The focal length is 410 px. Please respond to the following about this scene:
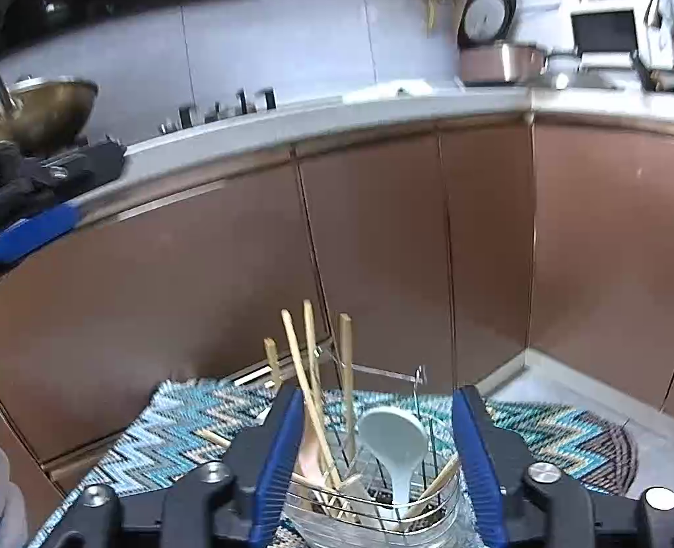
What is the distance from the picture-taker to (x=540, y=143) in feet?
2.735

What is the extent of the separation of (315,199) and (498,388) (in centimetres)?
78.1

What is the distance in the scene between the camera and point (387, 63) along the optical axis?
122.8 cm

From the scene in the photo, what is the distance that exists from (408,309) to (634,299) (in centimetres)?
52.3

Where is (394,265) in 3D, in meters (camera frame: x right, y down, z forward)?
(0.105, -0.015, 0.743)

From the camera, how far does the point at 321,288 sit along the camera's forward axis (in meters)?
0.677

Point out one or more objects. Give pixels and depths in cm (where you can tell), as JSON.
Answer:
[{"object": "pale blue spoon", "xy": [395, 442], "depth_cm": 25.1}, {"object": "pale counter", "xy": [342, 117], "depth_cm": 60.1}, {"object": "wok", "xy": [32, 111]}, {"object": "wire utensil basket", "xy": [375, 535]}]

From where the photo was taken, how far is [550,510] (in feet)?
0.208

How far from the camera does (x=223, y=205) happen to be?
554 millimetres

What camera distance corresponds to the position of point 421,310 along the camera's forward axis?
0.812 meters

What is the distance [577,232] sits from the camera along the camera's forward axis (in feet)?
2.704

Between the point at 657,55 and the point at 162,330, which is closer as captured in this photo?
the point at 162,330

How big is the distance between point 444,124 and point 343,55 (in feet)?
2.040

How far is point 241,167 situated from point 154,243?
0.161 m

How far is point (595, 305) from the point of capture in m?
0.838

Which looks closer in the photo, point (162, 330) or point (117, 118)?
point (162, 330)

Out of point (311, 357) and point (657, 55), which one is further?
point (657, 55)

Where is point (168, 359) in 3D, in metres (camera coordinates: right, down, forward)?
(-0.256, 0.125, 0.568)
